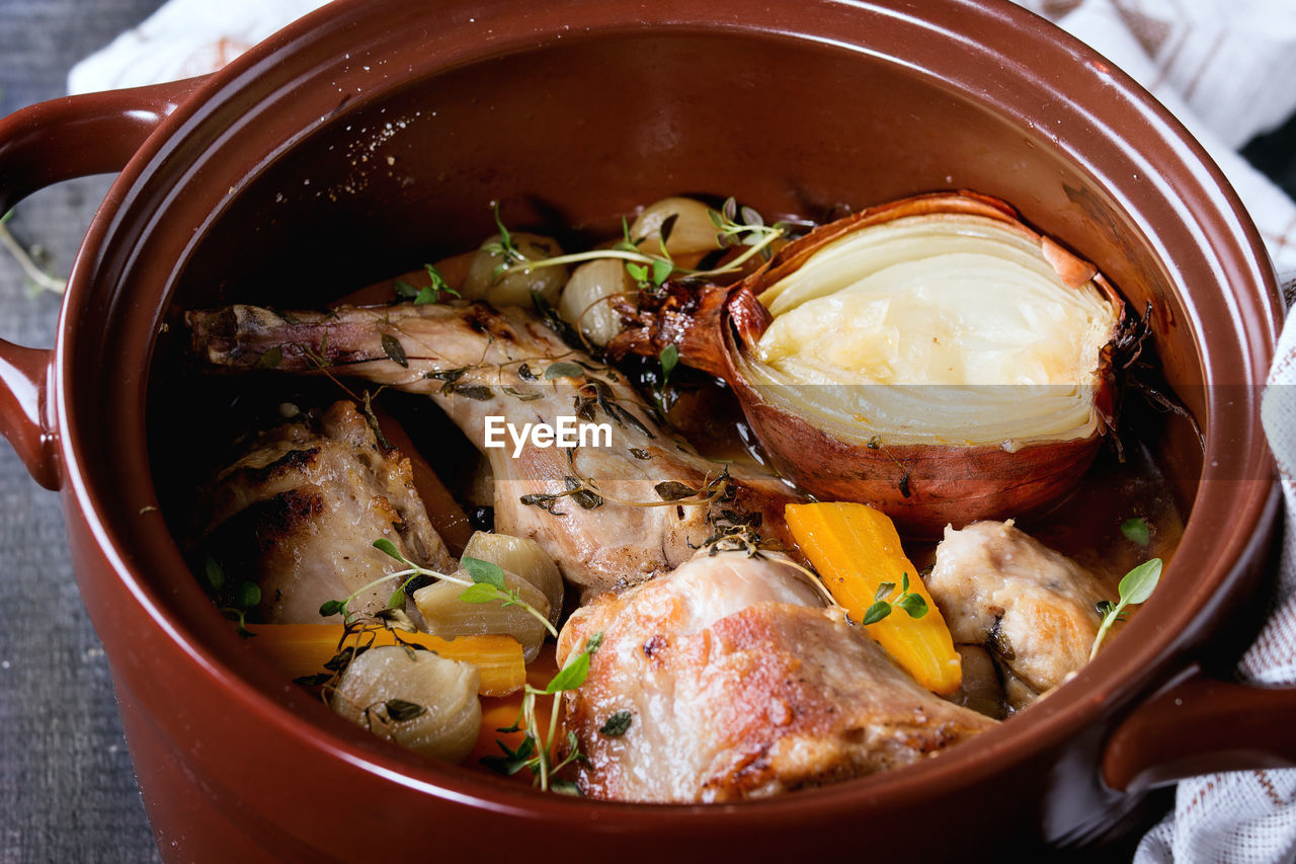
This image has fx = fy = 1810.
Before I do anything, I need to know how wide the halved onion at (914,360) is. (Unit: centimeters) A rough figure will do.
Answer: ~7 cm.
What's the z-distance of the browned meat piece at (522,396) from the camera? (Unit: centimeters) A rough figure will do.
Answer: ~40 cm.
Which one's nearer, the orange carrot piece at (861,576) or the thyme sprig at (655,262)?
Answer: The orange carrot piece.
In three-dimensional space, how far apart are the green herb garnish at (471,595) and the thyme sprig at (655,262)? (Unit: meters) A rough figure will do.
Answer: ~0.11 m.
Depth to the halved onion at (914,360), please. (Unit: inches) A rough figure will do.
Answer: ~16 in.
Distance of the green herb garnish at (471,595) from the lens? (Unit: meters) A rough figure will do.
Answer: ~0.35 m.
